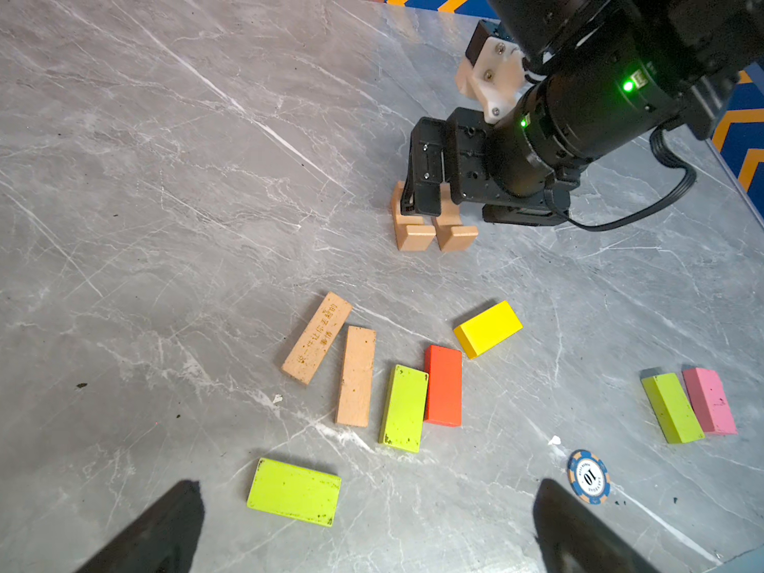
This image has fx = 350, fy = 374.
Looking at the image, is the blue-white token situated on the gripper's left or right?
right
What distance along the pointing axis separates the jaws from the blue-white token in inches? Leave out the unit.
5.6
